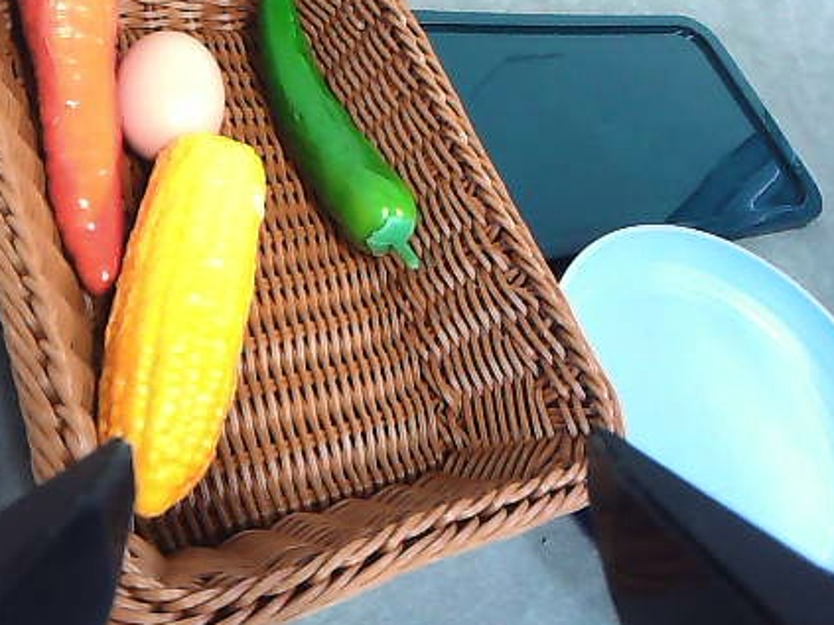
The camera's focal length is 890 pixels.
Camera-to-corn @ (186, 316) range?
290 mm
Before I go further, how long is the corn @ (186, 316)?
137 mm
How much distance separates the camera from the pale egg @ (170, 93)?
350 mm
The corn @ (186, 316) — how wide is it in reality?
44 mm
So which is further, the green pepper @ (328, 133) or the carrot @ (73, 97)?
the green pepper
